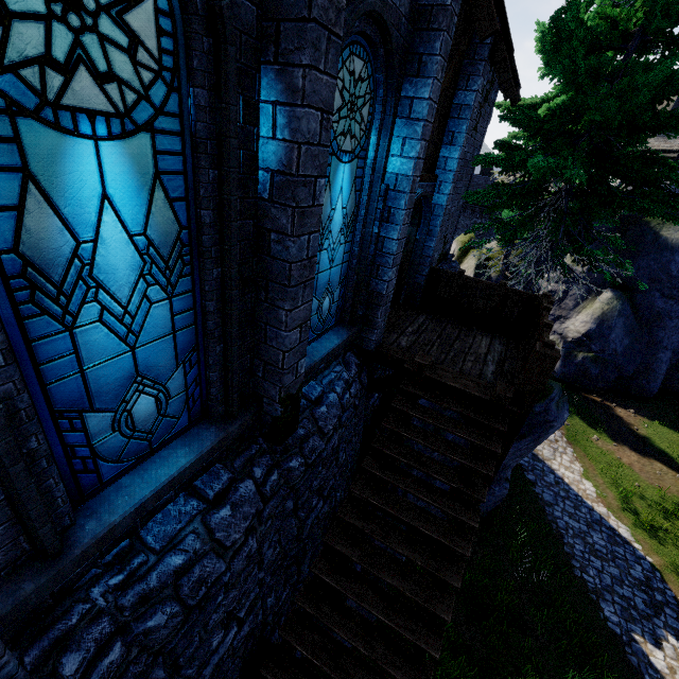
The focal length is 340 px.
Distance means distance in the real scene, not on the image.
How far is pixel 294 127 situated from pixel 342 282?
2952mm

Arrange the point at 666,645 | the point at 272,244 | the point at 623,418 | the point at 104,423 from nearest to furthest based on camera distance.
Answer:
the point at 104,423 < the point at 272,244 < the point at 666,645 < the point at 623,418

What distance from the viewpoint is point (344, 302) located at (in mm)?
5844

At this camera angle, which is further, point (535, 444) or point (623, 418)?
point (623, 418)

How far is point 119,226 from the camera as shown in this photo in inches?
84.8

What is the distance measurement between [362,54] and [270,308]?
3.05 metres

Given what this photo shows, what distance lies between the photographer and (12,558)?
7.27ft

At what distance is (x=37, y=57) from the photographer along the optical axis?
5.17 ft

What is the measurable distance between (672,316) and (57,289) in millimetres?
29900

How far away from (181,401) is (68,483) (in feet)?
3.25

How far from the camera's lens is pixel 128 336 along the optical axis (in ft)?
8.14

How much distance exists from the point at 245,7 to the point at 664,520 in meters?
20.8

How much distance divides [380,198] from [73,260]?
438 centimetres

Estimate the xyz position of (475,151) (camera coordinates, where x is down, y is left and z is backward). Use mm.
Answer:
(-6050, -4380, -10906)

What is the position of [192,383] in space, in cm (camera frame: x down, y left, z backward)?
(42, 140, -324)

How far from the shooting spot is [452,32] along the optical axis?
4562 millimetres

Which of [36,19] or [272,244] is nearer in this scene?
[36,19]

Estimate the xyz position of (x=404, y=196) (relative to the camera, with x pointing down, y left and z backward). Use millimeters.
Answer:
(-2235, -1022, -5316)

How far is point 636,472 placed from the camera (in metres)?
16.3

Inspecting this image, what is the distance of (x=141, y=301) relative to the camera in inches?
97.3

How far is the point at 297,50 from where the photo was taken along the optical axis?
95.3 inches

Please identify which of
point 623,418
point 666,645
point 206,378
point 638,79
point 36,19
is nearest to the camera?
point 36,19

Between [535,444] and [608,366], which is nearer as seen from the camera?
[535,444]
